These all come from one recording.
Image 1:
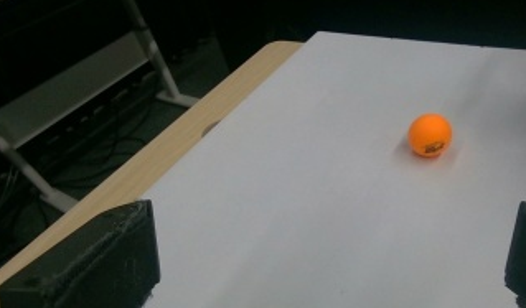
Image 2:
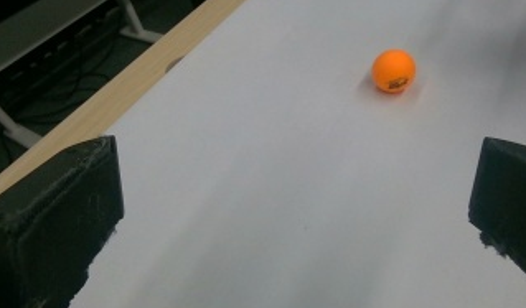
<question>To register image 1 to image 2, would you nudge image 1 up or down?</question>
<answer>up</answer>
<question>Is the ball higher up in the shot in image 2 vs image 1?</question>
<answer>yes</answer>
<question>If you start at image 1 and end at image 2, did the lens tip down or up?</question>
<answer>down</answer>
